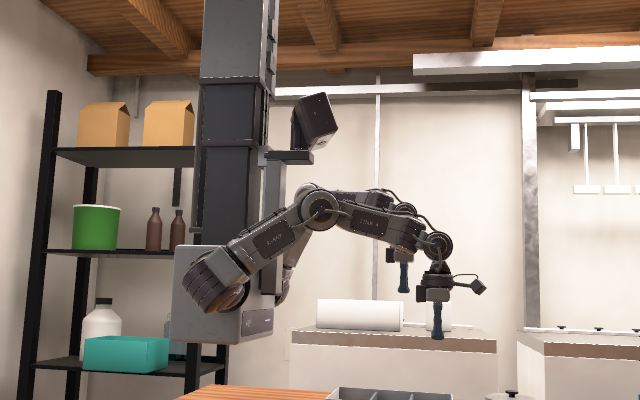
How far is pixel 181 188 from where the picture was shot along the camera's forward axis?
363.0 centimetres

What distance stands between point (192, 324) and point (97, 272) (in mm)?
2587

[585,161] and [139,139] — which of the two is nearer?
[585,161]

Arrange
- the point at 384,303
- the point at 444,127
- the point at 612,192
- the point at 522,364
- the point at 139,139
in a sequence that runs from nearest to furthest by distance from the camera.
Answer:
the point at 384,303 < the point at 522,364 < the point at 612,192 < the point at 444,127 < the point at 139,139

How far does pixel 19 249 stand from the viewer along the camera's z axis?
2.96 meters

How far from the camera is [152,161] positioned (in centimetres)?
305.2

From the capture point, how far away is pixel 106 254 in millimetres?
2804

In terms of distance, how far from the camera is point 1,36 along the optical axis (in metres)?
2.83

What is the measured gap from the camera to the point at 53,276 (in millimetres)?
3224

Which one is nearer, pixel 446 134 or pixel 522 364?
pixel 522 364

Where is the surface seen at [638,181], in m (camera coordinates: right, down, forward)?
(1.663, -0.097, 3.179)

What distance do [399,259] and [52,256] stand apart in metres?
2.38

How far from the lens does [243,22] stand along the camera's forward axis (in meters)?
1.46

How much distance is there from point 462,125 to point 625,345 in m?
1.57

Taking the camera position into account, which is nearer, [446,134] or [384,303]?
[384,303]

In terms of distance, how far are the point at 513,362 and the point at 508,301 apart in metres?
0.31

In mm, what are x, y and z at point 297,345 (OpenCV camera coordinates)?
(-87, 564, 2359)

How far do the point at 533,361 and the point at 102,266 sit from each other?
2.49 m

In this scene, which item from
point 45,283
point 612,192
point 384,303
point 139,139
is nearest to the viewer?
point 384,303

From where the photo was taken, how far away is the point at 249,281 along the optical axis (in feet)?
4.21

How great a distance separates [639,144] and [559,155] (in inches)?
15.93

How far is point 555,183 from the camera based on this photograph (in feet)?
10.67

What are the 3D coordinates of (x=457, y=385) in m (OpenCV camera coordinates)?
(0.504, 0.680, 2.233)
